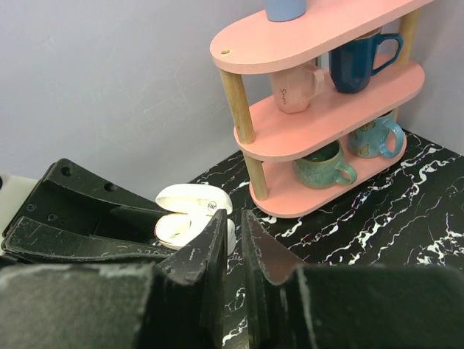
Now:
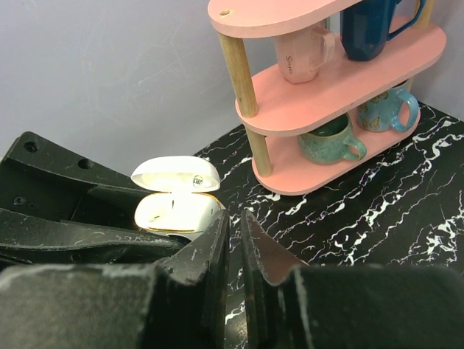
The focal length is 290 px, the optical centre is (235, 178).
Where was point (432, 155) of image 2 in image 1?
[419, 179]
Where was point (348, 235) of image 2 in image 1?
[342, 256]
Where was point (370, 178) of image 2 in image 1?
[361, 201]
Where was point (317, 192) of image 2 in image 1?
[312, 215]
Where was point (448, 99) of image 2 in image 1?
[432, 128]
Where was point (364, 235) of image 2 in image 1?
[358, 256]
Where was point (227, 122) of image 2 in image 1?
[226, 149]
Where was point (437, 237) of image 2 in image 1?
[426, 257]
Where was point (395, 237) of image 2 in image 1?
[387, 258]
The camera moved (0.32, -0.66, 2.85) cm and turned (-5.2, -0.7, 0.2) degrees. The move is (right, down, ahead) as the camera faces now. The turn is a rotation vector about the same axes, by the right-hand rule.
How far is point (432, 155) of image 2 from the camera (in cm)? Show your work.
Match in image 1: (419, 179)
Lens distortion: small
Without the rotation = (419, 179) rotated by (5.2, 0.7, -0.2) degrees = (425, 152)
Disparity in x = 425 − 432 = -7 px, too small to triangulate
Depth ≈ 57.9 cm
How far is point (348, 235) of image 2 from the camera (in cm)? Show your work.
Match in image 1: (342, 256)
Lens distortion: small
Without the rotation = (342, 256) rotated by (5.2, 0.7, -0.2) degrees = (344, 228)
Disparity in y = 228 − 235 = -7 px, too small to triangulate
Depth ≈ 52.3 cm
